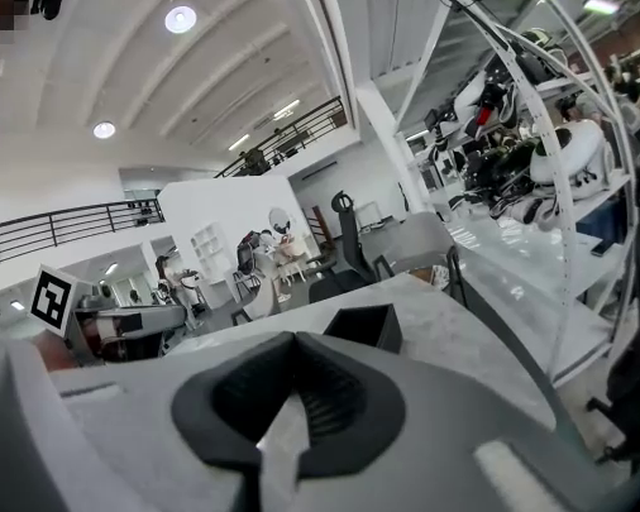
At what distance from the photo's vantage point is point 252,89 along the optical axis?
4830 millimetres

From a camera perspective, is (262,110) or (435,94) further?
(262,110)

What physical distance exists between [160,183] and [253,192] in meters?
4.538

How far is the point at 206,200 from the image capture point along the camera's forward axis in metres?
3.914

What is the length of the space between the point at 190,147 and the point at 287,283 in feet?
22.071

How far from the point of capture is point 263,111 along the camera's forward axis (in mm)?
6244

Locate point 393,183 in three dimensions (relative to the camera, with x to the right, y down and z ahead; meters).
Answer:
(2.223, -2.078, 5.291)

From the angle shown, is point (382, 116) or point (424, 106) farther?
point (382, 116)

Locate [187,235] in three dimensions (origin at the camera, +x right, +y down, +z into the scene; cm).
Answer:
(-346.2, -48.9, 427.1)

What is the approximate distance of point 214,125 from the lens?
5634mm

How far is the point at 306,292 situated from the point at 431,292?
2768mm

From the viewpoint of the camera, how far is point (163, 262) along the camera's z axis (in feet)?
11.057

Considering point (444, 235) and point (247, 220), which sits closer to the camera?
point (444, 235)

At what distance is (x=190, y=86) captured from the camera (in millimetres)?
3608

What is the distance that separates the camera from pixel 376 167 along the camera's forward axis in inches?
205.77

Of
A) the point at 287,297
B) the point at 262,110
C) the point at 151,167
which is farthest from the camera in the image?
the point at 262,110

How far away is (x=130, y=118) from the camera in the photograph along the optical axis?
321.9 cm

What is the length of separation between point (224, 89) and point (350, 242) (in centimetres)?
667.5

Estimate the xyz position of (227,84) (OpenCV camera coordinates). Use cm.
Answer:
(-273.9, -535.1, 410.6)

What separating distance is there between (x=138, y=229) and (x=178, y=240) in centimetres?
119.8

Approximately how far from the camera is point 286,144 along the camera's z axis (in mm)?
4861

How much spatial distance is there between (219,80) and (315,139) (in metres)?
3.602

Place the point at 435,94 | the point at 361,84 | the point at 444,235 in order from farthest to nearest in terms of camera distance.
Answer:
1. the point at 361,84
2. the point at 435,94
3. the point at 444,235
